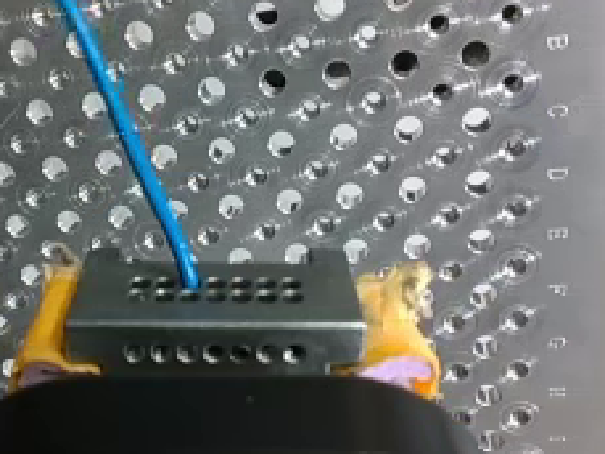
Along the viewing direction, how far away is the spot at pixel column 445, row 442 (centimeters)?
8.4
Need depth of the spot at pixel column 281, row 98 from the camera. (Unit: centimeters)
26.6
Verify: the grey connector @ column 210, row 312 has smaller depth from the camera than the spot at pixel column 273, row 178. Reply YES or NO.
YES
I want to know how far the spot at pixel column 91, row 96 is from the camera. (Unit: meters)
0.264
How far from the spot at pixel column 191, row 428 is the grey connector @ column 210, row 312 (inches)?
1.2
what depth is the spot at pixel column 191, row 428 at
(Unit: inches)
3.2
